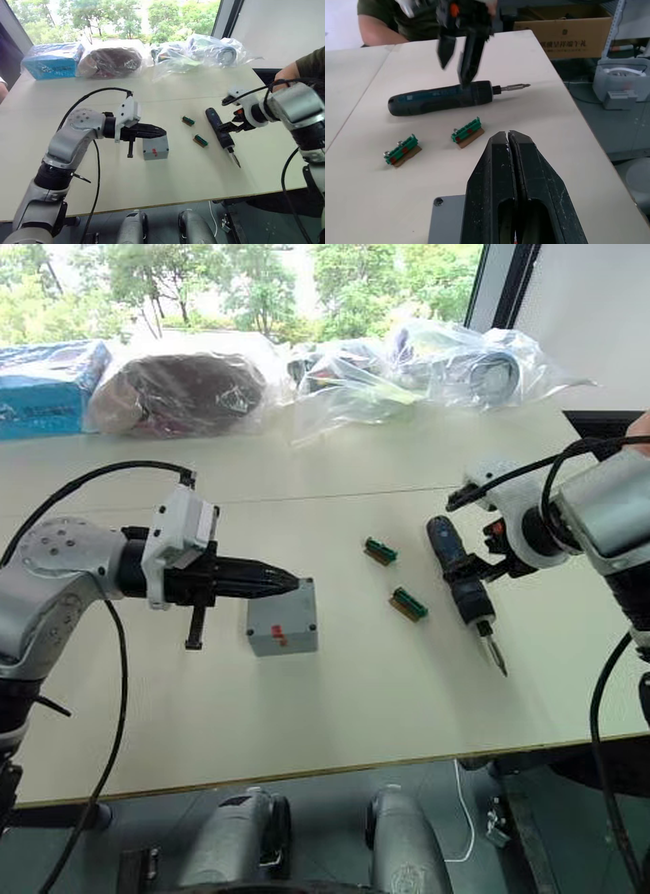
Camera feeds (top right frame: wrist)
farther item, the surface at <434, 119> vs the flat grey lid near <447, 222>: The surface at <434, 119>
the surface at <510, 171> depth estimate: 6.5 cm
d_depth(the surface at <599, 160>, the surface at <478, 183>): 18.6 cm
sensor-to-surface at <473, 206> distance: 5.8 cm
nearest pick (the surface at <604, 70>, the surface at <421, 28>): The surface at <421, 28>
estimated 3D distance, the surface at <421, 28> to the flat grey lid near <447, 222>: 71.2 cm
